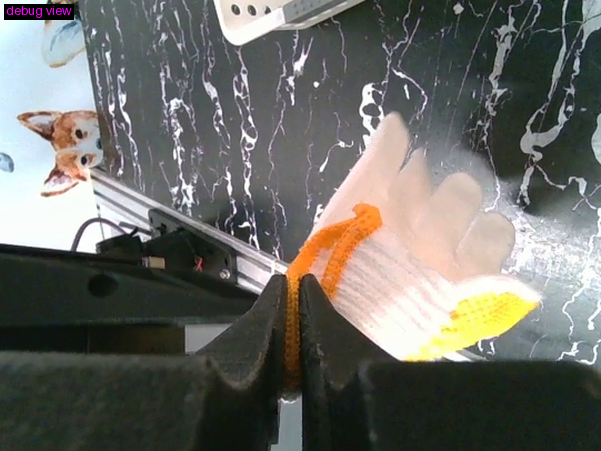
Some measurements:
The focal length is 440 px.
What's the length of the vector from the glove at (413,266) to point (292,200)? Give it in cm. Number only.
29.6
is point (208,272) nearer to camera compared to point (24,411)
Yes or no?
no
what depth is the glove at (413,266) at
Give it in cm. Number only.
16.4
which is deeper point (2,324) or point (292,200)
point (292,200)
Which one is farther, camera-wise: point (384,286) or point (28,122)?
point (28,122)
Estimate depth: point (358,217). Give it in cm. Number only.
16.0
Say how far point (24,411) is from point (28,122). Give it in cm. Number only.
81.5
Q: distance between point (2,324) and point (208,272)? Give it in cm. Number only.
46.7
